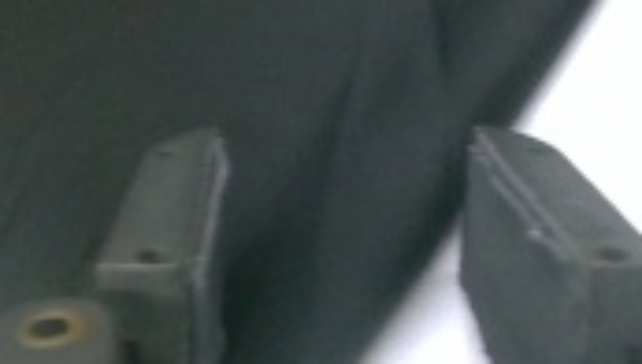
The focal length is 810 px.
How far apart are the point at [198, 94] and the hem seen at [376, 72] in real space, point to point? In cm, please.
2.8 centimetres
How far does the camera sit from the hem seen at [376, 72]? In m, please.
0.119 metres
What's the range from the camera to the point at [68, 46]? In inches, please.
5.3 inches
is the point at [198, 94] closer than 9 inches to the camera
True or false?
true
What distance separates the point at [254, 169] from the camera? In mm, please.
113 millimetres
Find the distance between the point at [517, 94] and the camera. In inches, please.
4.7 inches
